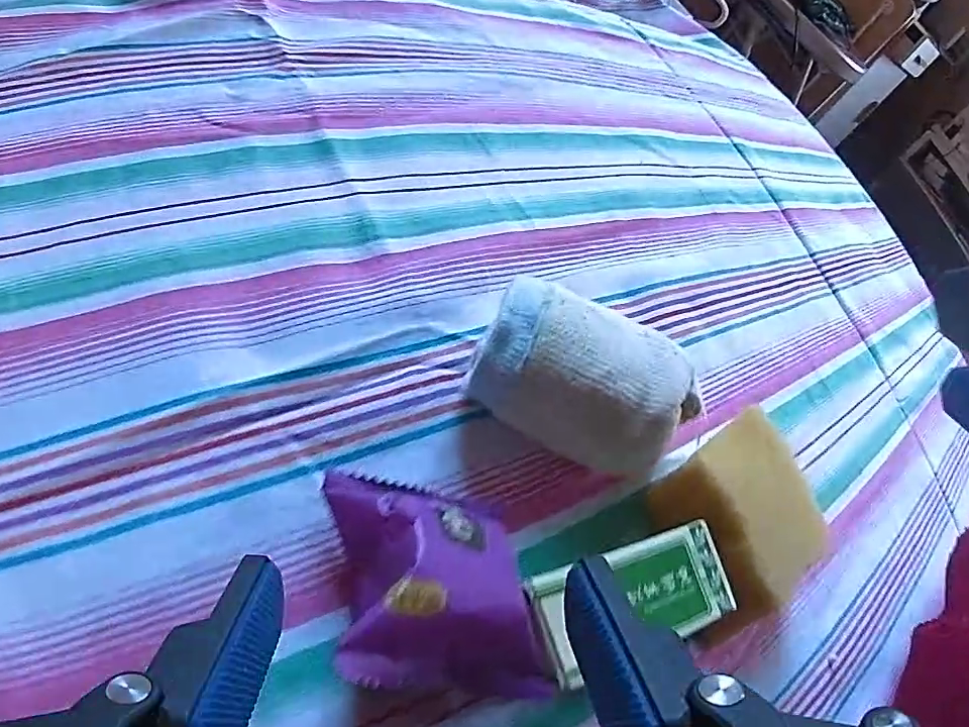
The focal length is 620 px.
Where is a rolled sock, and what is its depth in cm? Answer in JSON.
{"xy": [583, 380], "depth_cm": 18.2}
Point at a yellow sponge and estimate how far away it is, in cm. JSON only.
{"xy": [745, 506], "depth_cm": 18.5}
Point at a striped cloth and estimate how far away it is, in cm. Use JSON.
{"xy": [33, 264], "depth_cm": 17.2}
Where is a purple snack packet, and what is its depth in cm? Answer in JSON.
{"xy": [437, 597], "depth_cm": 13.7}
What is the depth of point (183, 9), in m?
0.249
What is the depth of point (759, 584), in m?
0.173
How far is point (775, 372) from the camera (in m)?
0.289
